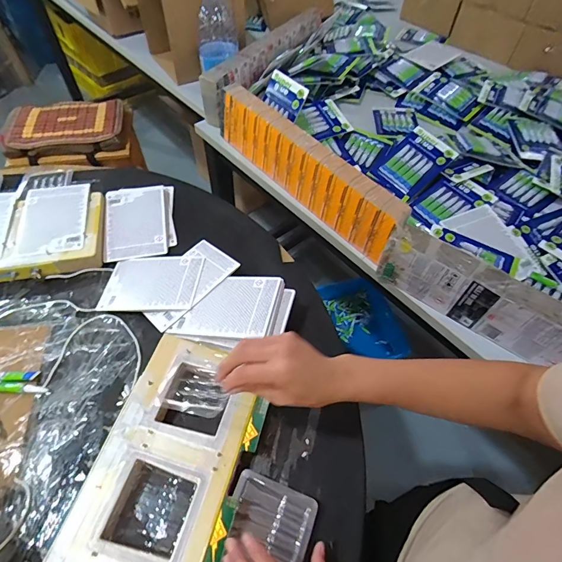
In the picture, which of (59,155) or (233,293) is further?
(59,155)

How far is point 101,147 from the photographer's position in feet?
3.772

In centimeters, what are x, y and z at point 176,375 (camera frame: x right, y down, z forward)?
(-15.1, 13.6, 53.3)

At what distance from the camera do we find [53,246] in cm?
65.5

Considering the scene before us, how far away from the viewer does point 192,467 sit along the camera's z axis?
46.9cm

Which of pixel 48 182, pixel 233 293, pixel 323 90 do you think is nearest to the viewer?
pixel 233 293

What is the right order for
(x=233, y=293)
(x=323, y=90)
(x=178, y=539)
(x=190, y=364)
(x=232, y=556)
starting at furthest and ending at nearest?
(x=323, y=90)
(x=233, y=293)
(x=190, y=364)
(x=178, y=539)
(x=232, y=556)

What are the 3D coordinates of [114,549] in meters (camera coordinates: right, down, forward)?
(-0.187, 0.302, 0.417)

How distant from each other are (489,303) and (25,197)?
0.852m

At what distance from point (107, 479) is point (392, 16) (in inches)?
61.36

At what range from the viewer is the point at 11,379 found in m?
0.543

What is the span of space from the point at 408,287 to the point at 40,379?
0.611 m

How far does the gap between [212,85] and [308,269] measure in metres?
0.947

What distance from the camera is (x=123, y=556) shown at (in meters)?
0.412

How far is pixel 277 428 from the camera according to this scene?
531 mm

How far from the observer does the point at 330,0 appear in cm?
115.4

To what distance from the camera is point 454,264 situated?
578 mm

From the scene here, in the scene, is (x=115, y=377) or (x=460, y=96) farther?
(x=460, y=96)

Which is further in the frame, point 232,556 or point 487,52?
point 487,52

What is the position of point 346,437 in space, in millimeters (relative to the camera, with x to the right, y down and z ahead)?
(93, 222, 524)

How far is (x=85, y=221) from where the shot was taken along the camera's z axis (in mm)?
687

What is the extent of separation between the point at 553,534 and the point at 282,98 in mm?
837

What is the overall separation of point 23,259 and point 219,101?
54.6cm
